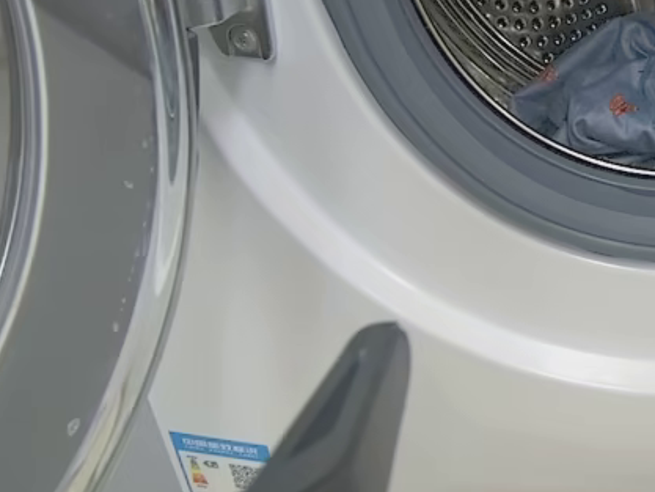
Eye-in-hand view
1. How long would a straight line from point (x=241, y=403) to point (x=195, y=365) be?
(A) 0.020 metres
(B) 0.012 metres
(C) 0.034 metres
(C) 0.034 metres
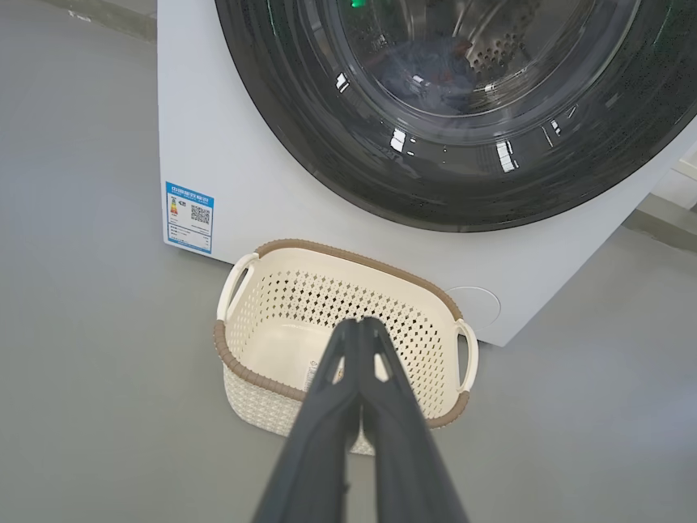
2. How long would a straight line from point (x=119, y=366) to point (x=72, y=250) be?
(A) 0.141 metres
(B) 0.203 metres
(B) 0.203 metres
